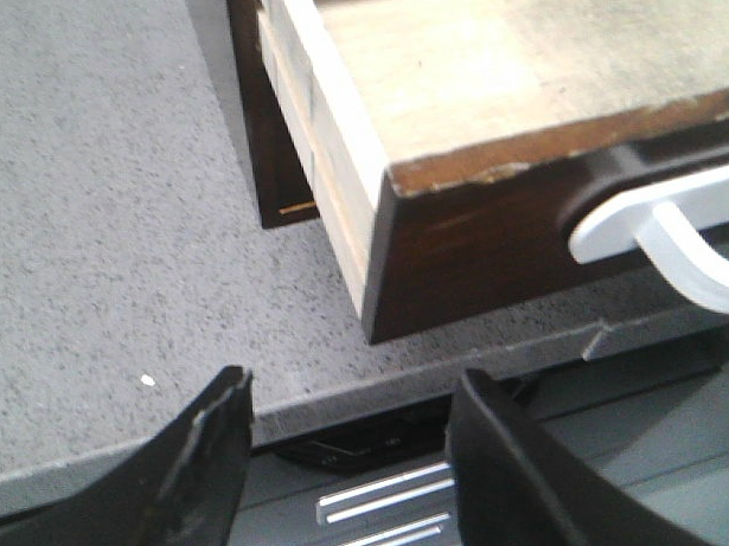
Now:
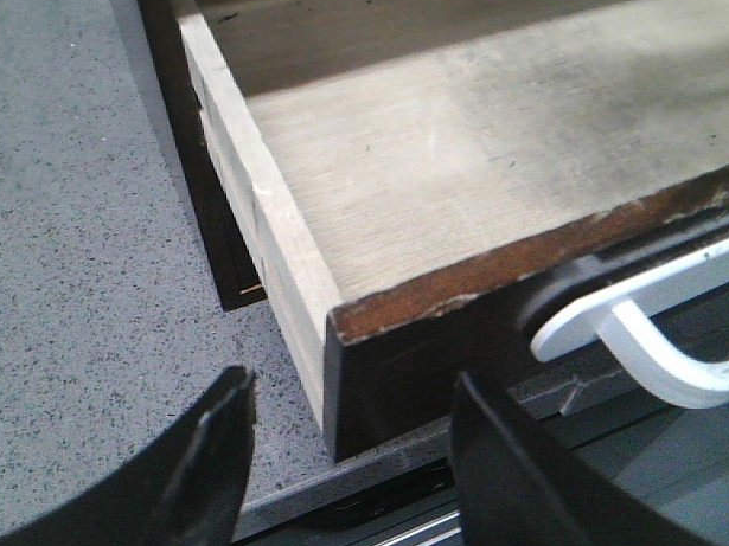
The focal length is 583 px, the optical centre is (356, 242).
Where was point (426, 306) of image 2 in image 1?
[478, 169]
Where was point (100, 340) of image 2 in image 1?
[145, 244]
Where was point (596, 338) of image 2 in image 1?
[635, 244]
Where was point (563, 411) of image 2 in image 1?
[586, 356]
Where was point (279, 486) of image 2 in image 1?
[307, 390]
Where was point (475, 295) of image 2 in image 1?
[527, 165]
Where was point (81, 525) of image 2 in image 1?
on the gripper
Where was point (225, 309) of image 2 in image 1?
[264, 227]
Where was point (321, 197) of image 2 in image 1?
[370, 108]
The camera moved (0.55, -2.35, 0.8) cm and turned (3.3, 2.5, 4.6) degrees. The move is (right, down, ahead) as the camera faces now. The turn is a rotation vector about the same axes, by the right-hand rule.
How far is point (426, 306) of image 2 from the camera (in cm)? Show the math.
Match in image 1: (478, 169)
Lens distortion: small
With the camera's turn undone = (478, 169) rotated by (-3.3, -2.5, -4.6) degrees = (446, 195)
Disparity in y = 195 - 306 = -111 px
Pixels from centre = 195 - 242 = -47 px
Depth = (focal length · move down - pixels from centre · move ahead) / disparity = (583 · (-2.35) - (-47) · 0.8) / (-111) = (-1370.05 - (-37.6)) / (-111) = -1332.45 / (-111) = 12.0 cm
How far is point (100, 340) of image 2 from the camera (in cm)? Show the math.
Match in image 1: (145, 244)
Lens distortion: small
With the camera's turn undone = (145, 244) rotated by (-3.3, -2.5, -4.6) degrees = (117, 296)
Disparity in y = 296 - 340 = -44 px
Pixels from centre = 296 - 242 = 54 px
Depth = (focal length · move down - pixels from centre · move ahead) / disparity = (583 · (-2.35) - 54 · 0.8) / (-44) = (-1370.05 - 43.2) / (-44) = -1413.25 / (-44) = 32.1 cm
